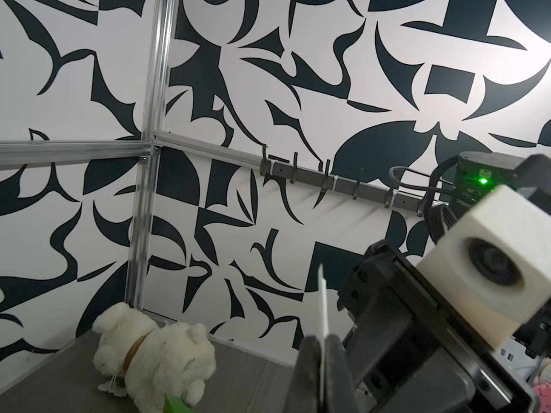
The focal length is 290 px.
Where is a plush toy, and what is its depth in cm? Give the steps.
Position in the image: (155, 363)
Opposite edges: (104, 311), (197, 402)
Span in pixels = sqrt((197 - 104)**2 + (402 - 311)**2) = 130 px
Real span ~ 24.5 cm
Depth = focal length * real span / span in pixels = 290 * 24.5 / 130 = 54.7 cm
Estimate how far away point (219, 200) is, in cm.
76.4
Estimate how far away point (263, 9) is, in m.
0.676
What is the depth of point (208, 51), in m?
0.713
